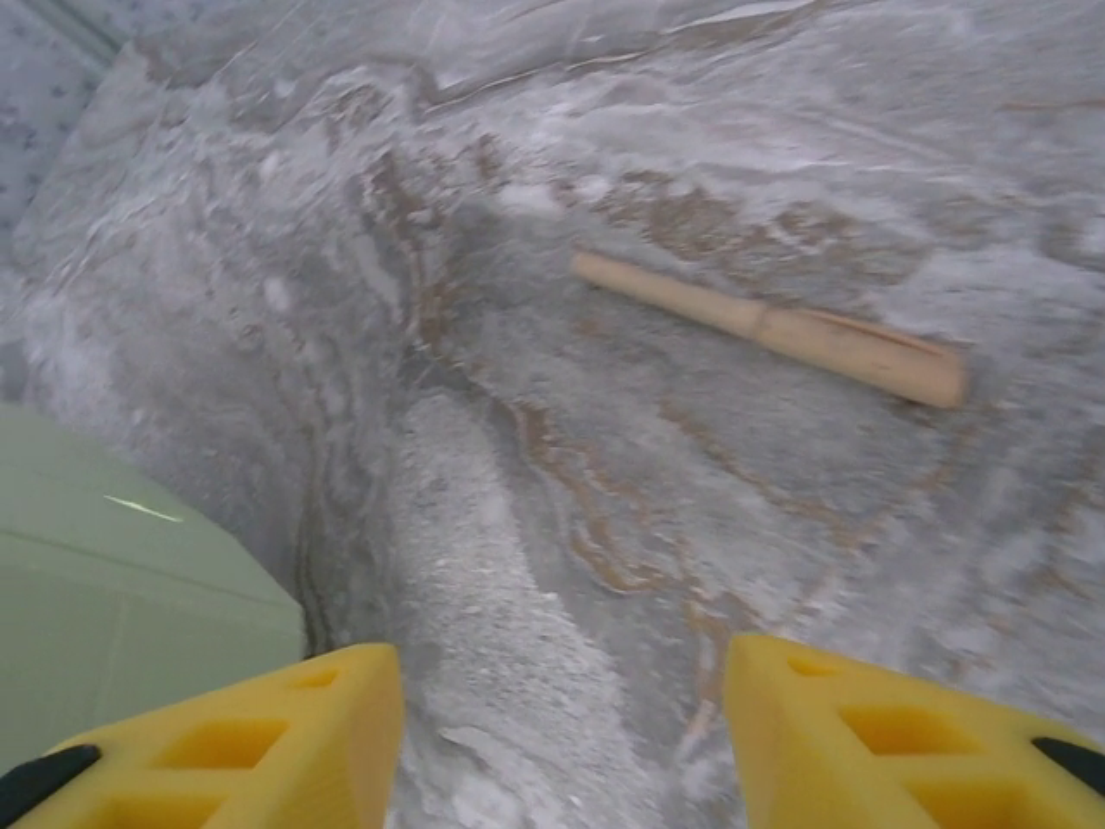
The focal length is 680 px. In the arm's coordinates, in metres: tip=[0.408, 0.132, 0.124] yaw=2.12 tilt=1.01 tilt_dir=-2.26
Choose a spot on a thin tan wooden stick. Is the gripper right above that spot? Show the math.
Thin tan wooden stick: at (769, 329)
Spot straight below the gripper: (749, 713)
Offset right in the picture ~ 0.025 m
Offset up in the picture ~ 0.103 m
Picture right, in the arm's axes = (cos(yaw), sin(yaw)) = (cos(2.12), sin(2.12)) = (-0.522, 0.853)
Picture up, in the arm's axes = (-sin(yaw), cos(yaw)) = (-0.853, -0.522)
Move = offset right * picture right + offset up * picture up = 0.025 * (-0.522, 0.853) + 0.103 * (-0.853, -0.522) = (-0.101, -0.032) m
New position = tip + move = (0.408, 0.132) + (-0.101, -0.032) = (0.307, 0.100) m
Length of the move = sqrt((-0.101)**2 + (-0.032)**2) = 0.106 m
Lined up (within 0.02 m)? 0.106 >= 0.02, so no
